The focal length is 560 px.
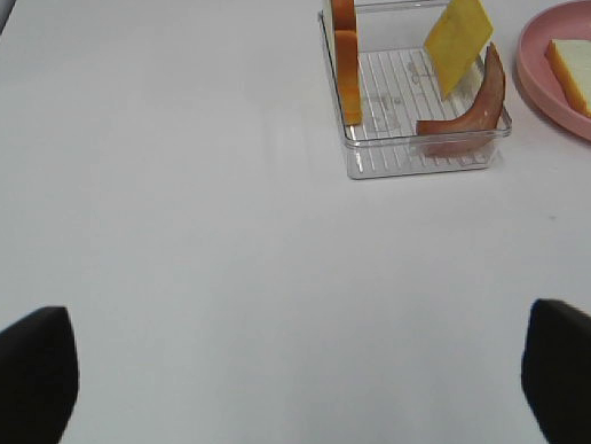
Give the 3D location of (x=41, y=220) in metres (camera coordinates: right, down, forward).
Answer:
(-0.202, -0.001, 0.456)

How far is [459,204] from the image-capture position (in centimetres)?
45.6

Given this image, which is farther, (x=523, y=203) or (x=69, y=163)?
(x=69, y=163)

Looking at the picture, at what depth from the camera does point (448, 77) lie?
527 mm

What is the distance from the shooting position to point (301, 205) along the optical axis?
460 millimetres

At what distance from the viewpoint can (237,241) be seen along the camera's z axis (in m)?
0.44

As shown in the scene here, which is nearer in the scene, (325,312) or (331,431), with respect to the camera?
(331,431)

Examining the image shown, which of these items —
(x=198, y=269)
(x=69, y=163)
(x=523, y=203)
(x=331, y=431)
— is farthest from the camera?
(x=69, y=163)

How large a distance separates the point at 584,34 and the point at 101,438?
0.57m

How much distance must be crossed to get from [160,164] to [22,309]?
0.519 feet

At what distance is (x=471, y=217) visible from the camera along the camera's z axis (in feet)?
1.47

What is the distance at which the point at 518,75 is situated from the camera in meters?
0.55

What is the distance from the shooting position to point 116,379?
0.38 m

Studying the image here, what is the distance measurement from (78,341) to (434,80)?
0.39m

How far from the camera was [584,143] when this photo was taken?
0.49 m

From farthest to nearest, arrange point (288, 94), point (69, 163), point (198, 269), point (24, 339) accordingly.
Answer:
point (288, 94) → point (69, 163) → point (198, 269) → point (24, 339)

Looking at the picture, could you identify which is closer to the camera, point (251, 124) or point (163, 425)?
point (163, 425)

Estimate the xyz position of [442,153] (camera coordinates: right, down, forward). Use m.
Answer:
(0.121, -0.056, 0.461)

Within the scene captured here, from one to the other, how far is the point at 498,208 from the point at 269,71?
261 mm

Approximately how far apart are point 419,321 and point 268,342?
0.10 m

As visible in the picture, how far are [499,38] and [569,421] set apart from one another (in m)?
0.56

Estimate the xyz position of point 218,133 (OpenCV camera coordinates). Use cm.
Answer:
(-7.1, -8.1, 51.4)

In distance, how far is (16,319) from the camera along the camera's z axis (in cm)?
40.3
